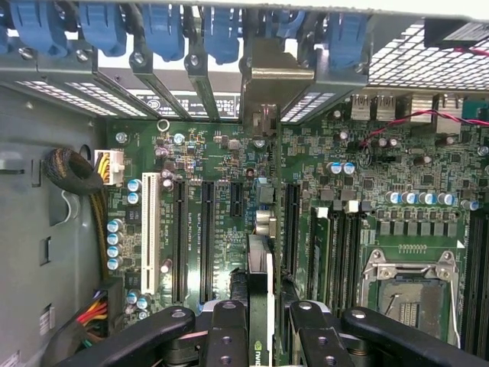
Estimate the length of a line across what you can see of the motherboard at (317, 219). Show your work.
True span ≈ 27.5 cm
Endpoints: (108, 207), (470, 228)
Span in pixels = √((470 - 108)² + (228 - 207)²) = 363 px
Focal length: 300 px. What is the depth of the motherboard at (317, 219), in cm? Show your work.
Depth = focal length × true span / span in pixels = 300 × 27.5 / 363 = 22.7 cm
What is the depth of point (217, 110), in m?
0.186
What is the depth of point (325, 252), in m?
0.224
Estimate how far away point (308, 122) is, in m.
0.221
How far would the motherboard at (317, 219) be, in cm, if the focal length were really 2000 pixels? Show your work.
Depth = focal length × true span / span in pixels = 2000 × 27.5 / 363 = 151.5 cm
